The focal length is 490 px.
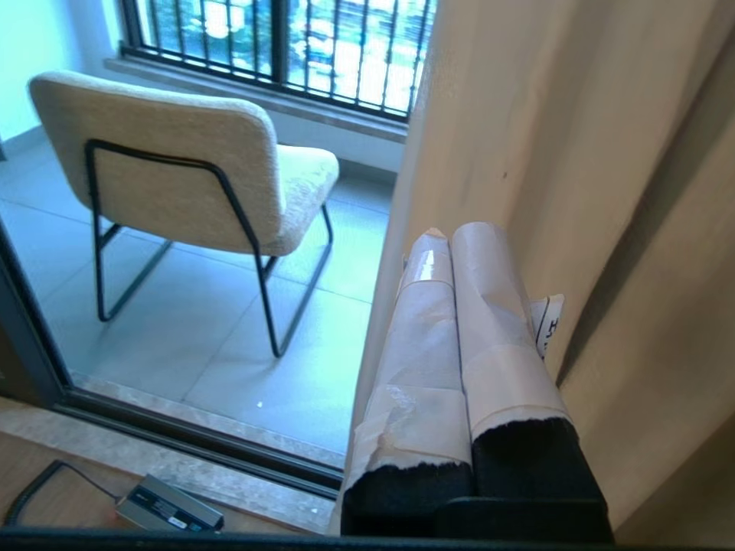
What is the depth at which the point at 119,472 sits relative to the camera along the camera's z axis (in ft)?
4.324

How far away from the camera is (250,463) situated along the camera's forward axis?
54.18 inches

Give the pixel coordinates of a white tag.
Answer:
[549,325]

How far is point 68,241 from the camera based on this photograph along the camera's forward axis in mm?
2027

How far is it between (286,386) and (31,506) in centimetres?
69.3

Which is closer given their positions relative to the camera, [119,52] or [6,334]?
[6,334]

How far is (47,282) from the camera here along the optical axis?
6.112 feet

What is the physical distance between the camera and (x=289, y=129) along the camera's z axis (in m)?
2.502

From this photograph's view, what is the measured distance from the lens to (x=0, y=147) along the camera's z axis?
2359 millimetres

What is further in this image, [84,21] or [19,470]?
[84,21]

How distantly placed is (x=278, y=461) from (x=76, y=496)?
1.593 feet

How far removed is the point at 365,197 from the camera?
2.417 m

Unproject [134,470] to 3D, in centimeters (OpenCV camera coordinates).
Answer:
(-60.1, 50.6, 132.5)

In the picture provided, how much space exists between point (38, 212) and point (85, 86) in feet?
4.100

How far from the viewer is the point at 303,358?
5.620 ft

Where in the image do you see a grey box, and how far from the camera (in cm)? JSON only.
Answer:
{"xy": [165, 506], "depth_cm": 119.8}

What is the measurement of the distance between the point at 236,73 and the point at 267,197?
1.552 metres

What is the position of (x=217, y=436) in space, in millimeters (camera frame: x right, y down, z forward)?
(-418, 452, 1417)
